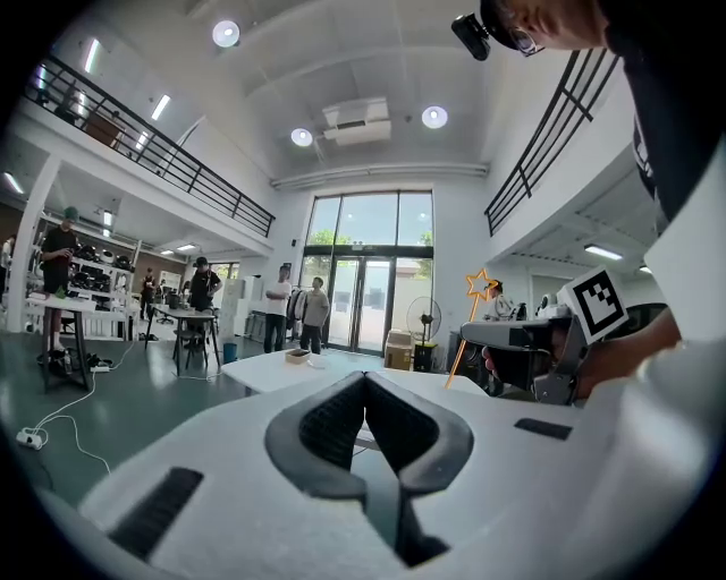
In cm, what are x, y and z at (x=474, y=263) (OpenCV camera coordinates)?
(265.8, -60.2, 365.7)

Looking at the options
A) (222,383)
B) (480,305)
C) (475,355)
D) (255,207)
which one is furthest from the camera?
(255,207)

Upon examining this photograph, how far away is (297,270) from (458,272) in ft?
14.099

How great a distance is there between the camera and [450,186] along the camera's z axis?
4.045 m

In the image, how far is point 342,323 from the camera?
4454 millimetres

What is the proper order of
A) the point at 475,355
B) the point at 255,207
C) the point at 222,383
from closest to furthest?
the point at 222,383
the point at 475,355
the point at 255,207

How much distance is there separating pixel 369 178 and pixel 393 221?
1548mm

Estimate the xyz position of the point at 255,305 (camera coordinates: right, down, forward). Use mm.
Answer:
(-3138, 493, 4513)

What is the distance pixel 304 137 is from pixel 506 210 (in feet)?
16.710

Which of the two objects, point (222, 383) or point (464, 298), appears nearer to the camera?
point (222, 383)

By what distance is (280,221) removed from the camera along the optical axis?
5088 mm

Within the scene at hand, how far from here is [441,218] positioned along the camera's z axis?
3.989m

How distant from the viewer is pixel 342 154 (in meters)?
4.632

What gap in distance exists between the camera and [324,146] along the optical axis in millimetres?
4336

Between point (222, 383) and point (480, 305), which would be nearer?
point (222, 383)

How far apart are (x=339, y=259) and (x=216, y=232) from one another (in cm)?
319.2

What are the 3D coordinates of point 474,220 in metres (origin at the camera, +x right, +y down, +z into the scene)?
(2.854, -1.755, 3.779)

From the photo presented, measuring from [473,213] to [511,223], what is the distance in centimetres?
147.6

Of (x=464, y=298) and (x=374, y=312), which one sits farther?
(x=374, y=312)

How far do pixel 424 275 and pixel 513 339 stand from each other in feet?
14.179

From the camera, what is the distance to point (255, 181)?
422.8cm

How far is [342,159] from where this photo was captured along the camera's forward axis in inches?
180.90

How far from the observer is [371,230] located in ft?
15.368
